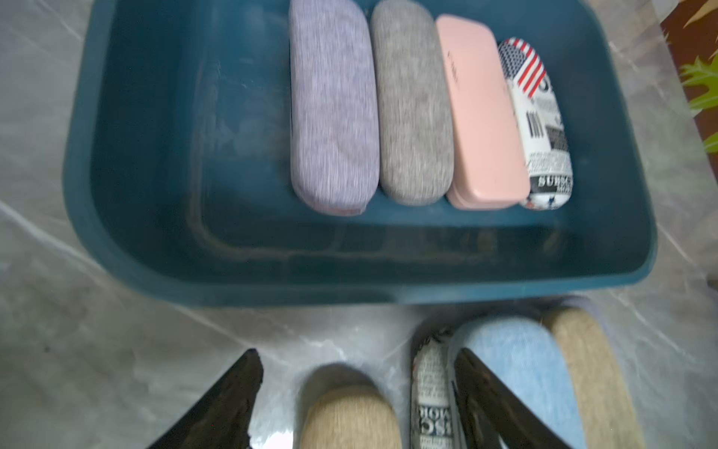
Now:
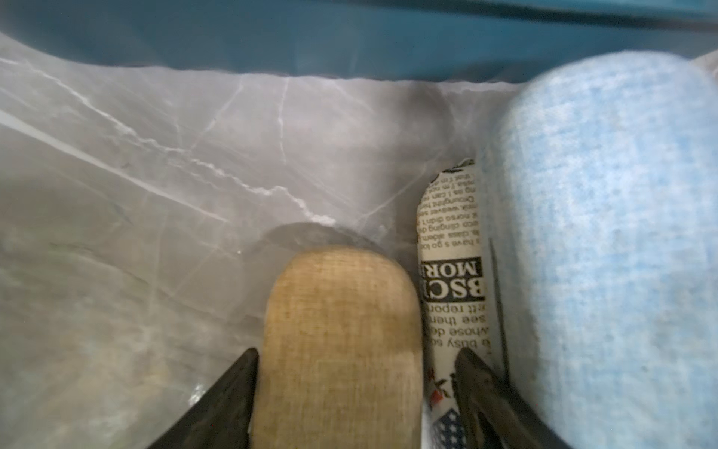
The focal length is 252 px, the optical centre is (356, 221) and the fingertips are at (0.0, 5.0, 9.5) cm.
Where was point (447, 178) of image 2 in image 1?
[436, 346]
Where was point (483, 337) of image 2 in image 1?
out of view
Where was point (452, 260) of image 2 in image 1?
[437, 407]
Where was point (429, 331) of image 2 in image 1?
out of view
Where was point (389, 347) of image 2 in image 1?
out of view
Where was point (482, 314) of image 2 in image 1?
[452, 448]
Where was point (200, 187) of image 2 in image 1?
[277, 342]
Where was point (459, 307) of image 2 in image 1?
[440, 441]
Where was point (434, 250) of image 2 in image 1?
[426, 397]
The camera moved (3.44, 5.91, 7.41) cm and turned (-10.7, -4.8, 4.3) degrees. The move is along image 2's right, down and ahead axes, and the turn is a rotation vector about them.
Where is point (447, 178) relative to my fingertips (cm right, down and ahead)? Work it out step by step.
In image 1: (436, 346)
Lens distortion: small, but non-square pixels can throw off triangulation
Depth by eye ≈ 10.2 cm
Right of the camera = (x - centre x) · depth / focal length = (447 - 356) · 10.2 / 252 = 3.7 cm
Down from the camera = (y - centre y) · depth / focal length = (178 - 221) · 10.2 / 252 = -1.7 cm
From the fingertips = (right, down, depth) - fingertips = (3.7, -1.7, 10.2) - (0.0, 5.0, 9.5) = (3.7, -6.7, 0.7) cm
Would the fingertips close on that exact spot? no
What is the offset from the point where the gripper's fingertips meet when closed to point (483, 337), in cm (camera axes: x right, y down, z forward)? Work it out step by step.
In image 1: out of view, so can't triangulate
Depth by eye ≈ 8.6 cm
Right of the camera ≈ 4.3 cm
Down from the camera ≈ 3.7 cm
From the fingertips = (right, down, depth) - fingertips = (4.3, 3.7, 8.6) - (0.0, 5.0, 9.5) = (4.3, -1.3, -0.9) cm
Would the fingertips close on that exact spot? maybe
